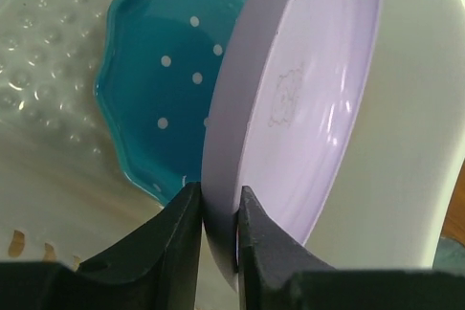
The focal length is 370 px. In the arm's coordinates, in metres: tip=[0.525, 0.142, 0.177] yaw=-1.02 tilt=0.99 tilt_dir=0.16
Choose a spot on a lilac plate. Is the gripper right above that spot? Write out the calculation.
Lilac plate: pixel (296, 65)
Where the gripper would land: (145, 175)
Error right in the picture ≈ 0.050 m
Error up in the picture ≈ 0.058 m
Picture right, in the arm's axes = (cos(yaw), sin(yaw)) = (cos(-1.02), sin(-1.02)) = (0.523, -0.852)
Picture up, in the arm's axes = (-sin(yaw), cos(yaw)) = (0.852, 0.523)
Move = error right × picture right + error up × picture up = 0.050 × (0.523, -0.852) + 0.058 × (0.852, 0.523) = (0.076, -0.012) m
Goal = tip + move = (0.525, 0.142) + (0.076, -0.012) = (0.601, 0.130) m
Length of the move = √(0.076² + (-0.012)²) = 0.077 m
Lined up (within 0.02 m)? 0.077 ≥ 0.02, so no
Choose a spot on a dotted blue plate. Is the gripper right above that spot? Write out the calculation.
Dotted blue plate: pixel (172, 19)
Where the gripper would land: (145, 175)
Error right in the picture ≈ 0.017 m
Error up in the picture ≈ 0.101 m
Picture right, in the arm's axes = (cos(yaw), sin(yaw)) = (cos(-1.02), sin(-1.02)) = (0.523, -0.852)
Picture up, in the arm's axes = (-sin(yaw), cos(yaw)) = (0.852, 0.523)
Move = error right × picture right + error up × picture up = 0.017 × (0.523, -0.852) + 0.101 × (0.852, 0.523) = (0.095, 0.038) m
Goal = tip + move = (0.525, 0.142) + (0.095, 0.038) = (0.620, 0.180) m
Length of the move = √(0.095² + 0.038²) = 0.102 m
Lined up (within 0.02 m)? 0.102 ≥ 0.02, so no
